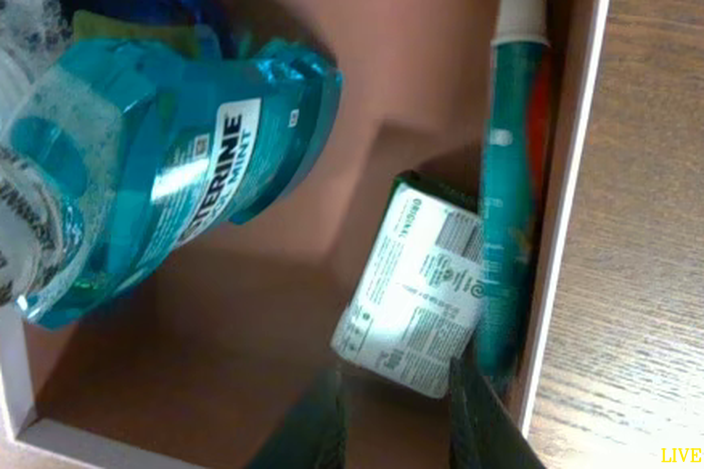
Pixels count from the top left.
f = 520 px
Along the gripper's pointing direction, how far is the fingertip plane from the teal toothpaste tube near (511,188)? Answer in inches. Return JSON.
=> {"result_in": 3.7}
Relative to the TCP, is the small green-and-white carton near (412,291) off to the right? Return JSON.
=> {"result": true}
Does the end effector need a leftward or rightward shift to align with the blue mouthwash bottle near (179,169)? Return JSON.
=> {"result": "left"}
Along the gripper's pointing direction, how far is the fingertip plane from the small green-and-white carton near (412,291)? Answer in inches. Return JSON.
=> {"result_in": 4.3}
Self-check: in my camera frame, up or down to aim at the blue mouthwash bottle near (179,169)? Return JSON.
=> {"result": "up"}
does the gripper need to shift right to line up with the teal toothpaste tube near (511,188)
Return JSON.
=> {"result": true}
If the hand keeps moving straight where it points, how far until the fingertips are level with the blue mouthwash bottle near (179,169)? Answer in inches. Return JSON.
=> {"result_in": 1.7}
